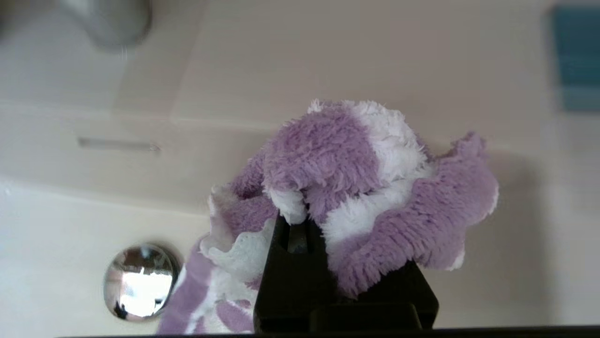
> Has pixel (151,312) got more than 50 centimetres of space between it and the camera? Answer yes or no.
No
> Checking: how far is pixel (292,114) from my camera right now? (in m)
Pixel (292,114) sits 0.220 metres from the camera.
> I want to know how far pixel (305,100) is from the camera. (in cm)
Relative to the camera, pixel (305,100) sits at a depth of 22.0 centimetres.
